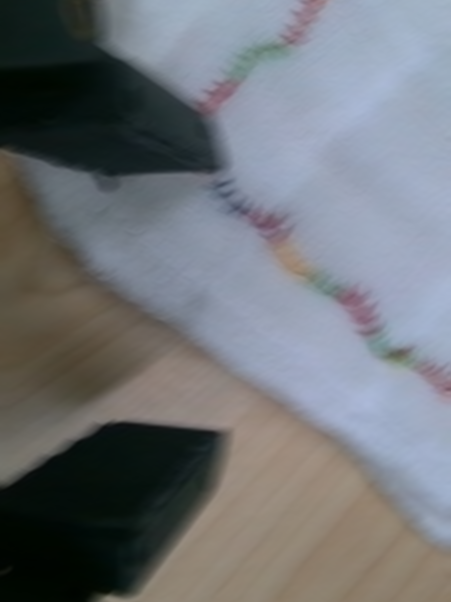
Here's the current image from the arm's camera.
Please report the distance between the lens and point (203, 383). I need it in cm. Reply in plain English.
It's roughly 12.5 cm from the lens.
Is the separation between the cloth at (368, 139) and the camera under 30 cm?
yes
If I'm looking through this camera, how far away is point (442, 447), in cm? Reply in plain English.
Depth: 15.3 cm.
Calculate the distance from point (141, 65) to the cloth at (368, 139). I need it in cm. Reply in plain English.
Best guess: 5.3 cm.
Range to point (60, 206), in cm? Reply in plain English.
The depth is 9.7 cm.
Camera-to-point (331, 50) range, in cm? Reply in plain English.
The camera is 10.4 cm from point (331, 50).
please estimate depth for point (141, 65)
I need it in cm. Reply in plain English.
The depth is 9.0 cm.
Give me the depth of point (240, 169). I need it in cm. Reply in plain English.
I'd say 10.2 cm.
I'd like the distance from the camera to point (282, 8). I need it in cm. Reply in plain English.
About 9.8 cm.
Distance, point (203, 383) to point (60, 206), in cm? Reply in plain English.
Around 5.2 cm.
